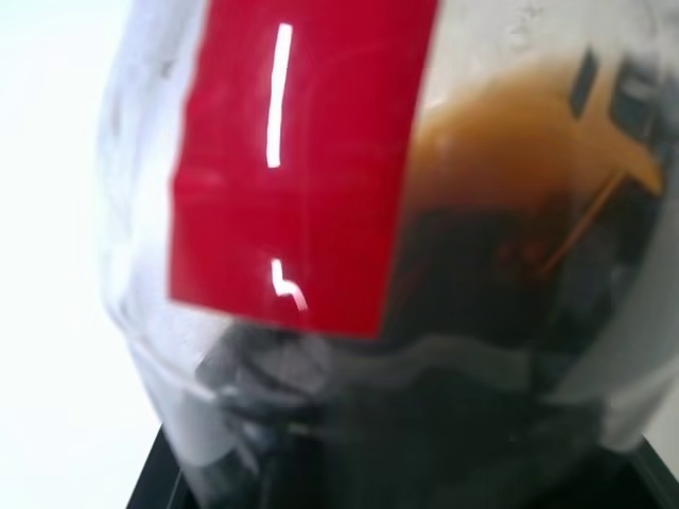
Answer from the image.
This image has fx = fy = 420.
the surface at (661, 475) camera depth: 6.0 centimeters
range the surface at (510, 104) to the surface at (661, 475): 14.2 centimeters
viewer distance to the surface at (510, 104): 16.6 centimeters
